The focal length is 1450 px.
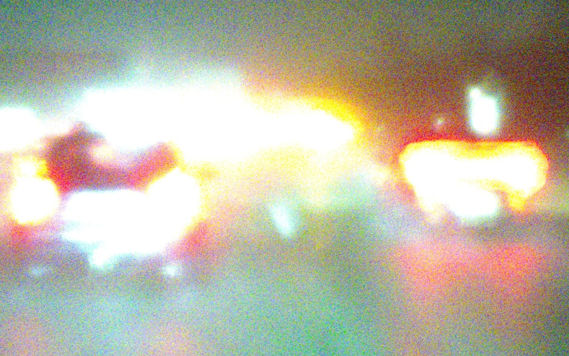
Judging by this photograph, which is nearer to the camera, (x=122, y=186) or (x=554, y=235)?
(x=122, y=186)

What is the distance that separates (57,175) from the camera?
11.4 metres

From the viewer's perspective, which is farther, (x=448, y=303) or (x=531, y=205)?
(x=531, y=205)

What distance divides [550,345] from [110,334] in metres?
3.04

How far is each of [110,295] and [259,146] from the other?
54.5m

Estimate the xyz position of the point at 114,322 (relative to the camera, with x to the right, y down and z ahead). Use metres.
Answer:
(-1.26, 1.06, 10.77)

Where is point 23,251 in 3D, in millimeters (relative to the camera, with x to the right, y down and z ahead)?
(-2049, 573, 11401)

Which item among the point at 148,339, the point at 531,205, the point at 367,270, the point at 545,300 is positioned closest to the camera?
the point at 148,339

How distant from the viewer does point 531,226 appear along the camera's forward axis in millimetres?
17585

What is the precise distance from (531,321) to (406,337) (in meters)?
1.31

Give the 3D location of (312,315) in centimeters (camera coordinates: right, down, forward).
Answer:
(21, 102, 1092)

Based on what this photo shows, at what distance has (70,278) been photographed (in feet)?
37.1

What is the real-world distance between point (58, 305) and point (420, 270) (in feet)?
13.4

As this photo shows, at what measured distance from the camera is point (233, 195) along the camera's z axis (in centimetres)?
1144

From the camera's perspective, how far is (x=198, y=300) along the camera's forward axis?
37.9ft

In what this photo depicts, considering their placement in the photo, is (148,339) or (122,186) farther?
(122,186)

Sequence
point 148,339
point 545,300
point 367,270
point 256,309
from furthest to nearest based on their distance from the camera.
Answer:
point 367,270
point 545,300
point 256,309
point 148,339

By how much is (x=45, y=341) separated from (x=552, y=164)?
9.48 m

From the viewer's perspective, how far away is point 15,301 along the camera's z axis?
37.3ft

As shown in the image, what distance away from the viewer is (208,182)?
11.5 meters

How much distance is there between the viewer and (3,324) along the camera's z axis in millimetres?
10879

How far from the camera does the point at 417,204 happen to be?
58.1 feet

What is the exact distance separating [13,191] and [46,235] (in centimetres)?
43
